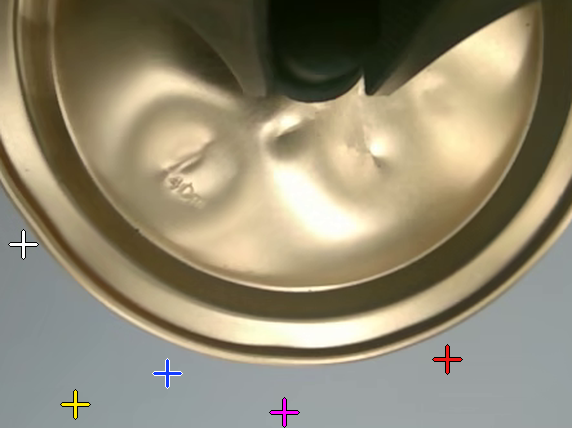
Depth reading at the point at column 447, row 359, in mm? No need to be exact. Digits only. 322
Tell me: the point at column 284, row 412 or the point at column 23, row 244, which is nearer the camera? point at column 284, row 412
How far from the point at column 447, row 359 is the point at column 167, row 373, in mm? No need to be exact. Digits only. 177
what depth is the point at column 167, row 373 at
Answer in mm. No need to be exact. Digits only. 316
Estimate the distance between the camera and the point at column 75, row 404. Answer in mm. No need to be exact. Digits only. 326
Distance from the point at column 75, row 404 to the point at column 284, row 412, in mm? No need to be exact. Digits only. 138
